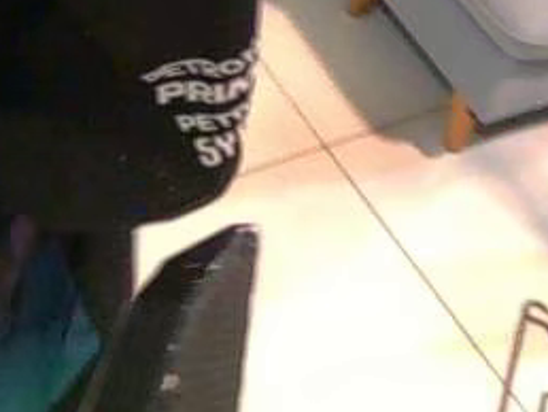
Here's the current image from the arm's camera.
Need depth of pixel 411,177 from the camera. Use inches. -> 46.6 inches
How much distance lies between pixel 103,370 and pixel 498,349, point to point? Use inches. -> 40.5 inches
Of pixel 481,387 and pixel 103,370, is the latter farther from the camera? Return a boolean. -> False
